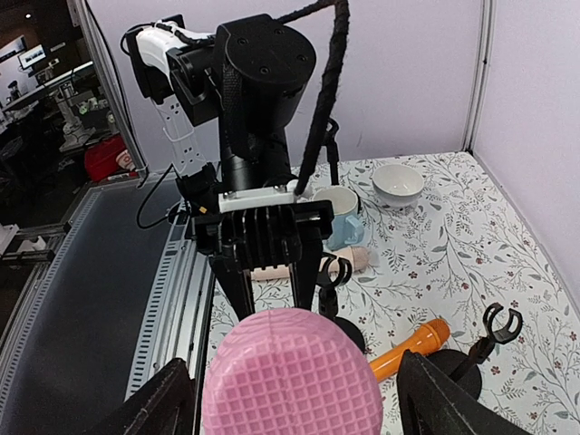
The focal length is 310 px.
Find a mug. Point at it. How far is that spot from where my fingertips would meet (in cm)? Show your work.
Where the fingertips would meet: pixel (295, 373), depth ≈ 9.3 cm
Mug: pixel (347, 227), depth ≈ 54.4 cm
Forward = object depth − fingertip depth = 54.4 − 9.3 = 45.1 cm
Right of the fingertips ≈ 9.9 cm
Down from the fingertips ≈ -3.2 cm
Total distance = √(forward² + right² + down²) = √(45.1² + 9.9² + (-3.2)²) = 46.3 cm
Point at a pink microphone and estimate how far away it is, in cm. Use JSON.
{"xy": [286, 373], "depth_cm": 6.1}
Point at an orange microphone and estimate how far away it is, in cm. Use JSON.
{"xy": [431, 334], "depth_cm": 40.7}
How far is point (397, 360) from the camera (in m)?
0.400
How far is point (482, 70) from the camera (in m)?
0.674
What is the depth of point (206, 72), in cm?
23.5
